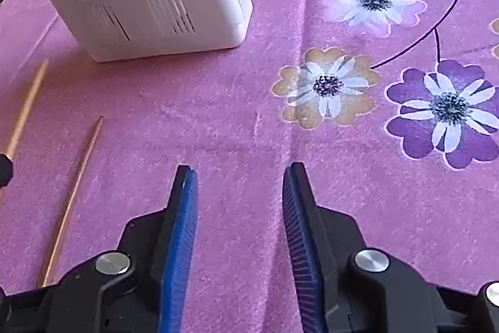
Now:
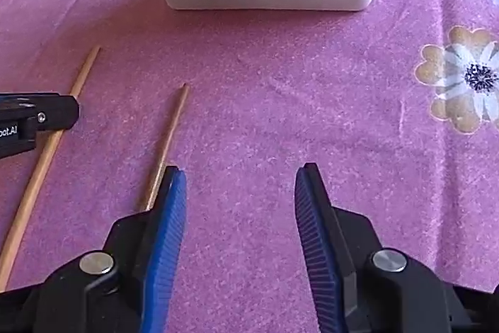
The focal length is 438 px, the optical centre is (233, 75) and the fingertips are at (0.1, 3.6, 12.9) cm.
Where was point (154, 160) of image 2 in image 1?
[75, 174]
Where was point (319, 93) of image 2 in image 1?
[196, 113]
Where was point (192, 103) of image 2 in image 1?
[104, 130]
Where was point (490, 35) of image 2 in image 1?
[340, 51]
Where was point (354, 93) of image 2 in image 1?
[223, 110]
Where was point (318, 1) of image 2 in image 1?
[201, 43]
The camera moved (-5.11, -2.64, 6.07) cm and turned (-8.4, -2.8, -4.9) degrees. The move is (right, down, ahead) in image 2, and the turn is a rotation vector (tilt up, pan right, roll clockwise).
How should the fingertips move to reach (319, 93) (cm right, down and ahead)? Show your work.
In image 1: (196, 113)
Lens distortion: small
With the camera's turn undone = (196, 113) rotated by (8.4, 2.8, 4.9) degrees = (217, 46)
Shift in x = 217 - 319 = -102 px
Pixels from centre = 217 - 233 = -16 px
Depth = (focal length * move right - pixels from centre * move ahead) / shift = (438 * (-5.11) - (-16) * 6.07) / (-102) = (-2238.18 - (-97.12)) / (-102) = -2141.06 / (-102) = 21.0 cm
Right of the camera = (x - centre x) * depth / focal length = (319 - 233) * 21.0 / 438 = 4.1 cm
Down from the camera = (y - centre y) * depth / focal length = (93 - 75) * 21.0 / 438 = 0.9 cm
From the fingertips = (right, down, depth) - fingertips = (4.1, 0.9, 21.0) - (0.1, 3.6, 12.9) = (4.0, -2.7, 8.1) cm
Between the fingers? no
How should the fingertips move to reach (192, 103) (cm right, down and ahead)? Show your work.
In image 1: (104, 130)
Lens distortion: too large to triangulate
Depth by eye: about 22.7 cm
Right of the camera = (x - centre x) * depth / focal length = (192 - 233) * 22.7 / 438 = -2.1 cm
Down from the camera = (y - centre y) * depth / focal length = (103 - 75) * 22.7 / 438 = 1.5 cm
From the fingertips = (right, down, depth) - fingertips = (-2.1, 1.5, 22.7) - (0.1, 3.6, 12.9) = (-2.2, -2.1, 9.8) cm
Between the fingers? no
